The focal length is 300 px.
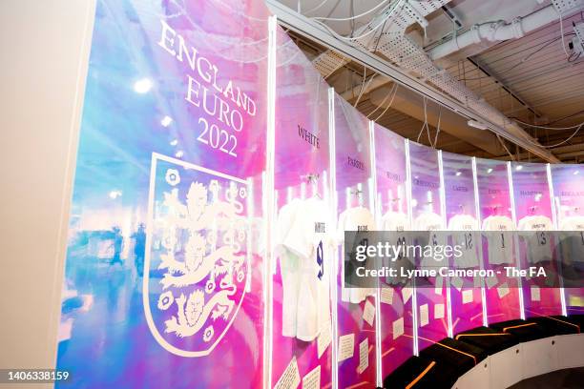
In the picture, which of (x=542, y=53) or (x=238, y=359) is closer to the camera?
(x=238, y=359)

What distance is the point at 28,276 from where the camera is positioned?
2.36ft

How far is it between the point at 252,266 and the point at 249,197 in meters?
0.32

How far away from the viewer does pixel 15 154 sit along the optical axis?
2.52 ft

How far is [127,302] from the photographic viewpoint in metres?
0.85

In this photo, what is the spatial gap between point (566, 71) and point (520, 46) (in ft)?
3.92

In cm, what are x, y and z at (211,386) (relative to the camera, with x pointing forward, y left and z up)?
(111, 30, -71)

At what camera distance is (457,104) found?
12.3ft

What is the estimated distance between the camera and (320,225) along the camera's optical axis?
2084 mm

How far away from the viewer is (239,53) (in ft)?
4.57

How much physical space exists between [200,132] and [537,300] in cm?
612

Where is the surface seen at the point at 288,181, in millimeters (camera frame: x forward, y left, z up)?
(1766, 19, 75)

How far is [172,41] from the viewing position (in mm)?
1044

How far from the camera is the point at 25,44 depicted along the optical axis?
825 mm

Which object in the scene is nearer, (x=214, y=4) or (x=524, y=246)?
(x=214, y=4)

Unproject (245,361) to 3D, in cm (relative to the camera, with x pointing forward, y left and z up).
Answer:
(131, 20, -73)

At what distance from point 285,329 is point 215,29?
59.9 inches

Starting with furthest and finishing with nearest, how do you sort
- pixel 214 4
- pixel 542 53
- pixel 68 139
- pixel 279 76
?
pixel 542 53 > pixel 279 76 > pixel 214 4 > pixel 68 139

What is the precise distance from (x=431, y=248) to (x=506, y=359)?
1692 mm

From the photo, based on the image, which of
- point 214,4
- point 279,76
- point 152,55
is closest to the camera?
point 152,55

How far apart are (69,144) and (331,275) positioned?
1.93 meters

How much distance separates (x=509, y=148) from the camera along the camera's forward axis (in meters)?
7.04
